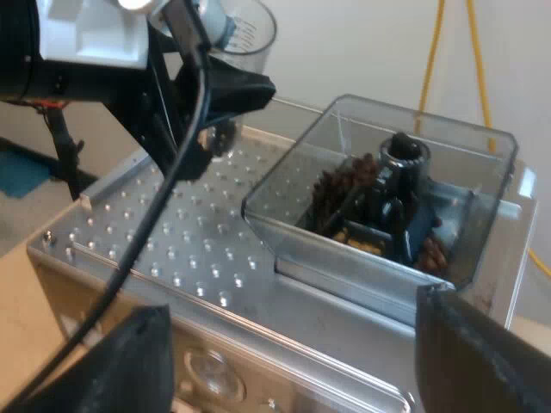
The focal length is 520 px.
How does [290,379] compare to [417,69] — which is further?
[417,69]

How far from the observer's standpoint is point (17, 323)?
0.72 metres

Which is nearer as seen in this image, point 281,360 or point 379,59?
point 281,360

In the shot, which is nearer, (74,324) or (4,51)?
(4,51)

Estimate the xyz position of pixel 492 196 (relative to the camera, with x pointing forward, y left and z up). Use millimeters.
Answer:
(330, -130, 12)

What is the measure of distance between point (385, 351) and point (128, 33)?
21.8cm

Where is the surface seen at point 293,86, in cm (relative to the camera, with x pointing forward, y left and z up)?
(127.0, -2.4, 31.4)

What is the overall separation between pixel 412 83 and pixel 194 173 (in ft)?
3.09

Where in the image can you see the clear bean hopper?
(387, 189)

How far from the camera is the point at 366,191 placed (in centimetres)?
33.4

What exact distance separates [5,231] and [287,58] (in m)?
1.40

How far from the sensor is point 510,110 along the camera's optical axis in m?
1.05

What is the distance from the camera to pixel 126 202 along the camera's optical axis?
16.03 inches

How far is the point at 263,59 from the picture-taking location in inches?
13.08

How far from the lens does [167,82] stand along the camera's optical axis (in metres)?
0.27

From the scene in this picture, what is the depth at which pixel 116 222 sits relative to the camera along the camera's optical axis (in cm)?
39.0

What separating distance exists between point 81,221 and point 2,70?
17.4 cm

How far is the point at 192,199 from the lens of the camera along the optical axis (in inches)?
16.21

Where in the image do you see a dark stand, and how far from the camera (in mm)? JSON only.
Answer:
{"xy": [65, 141], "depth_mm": 1311}
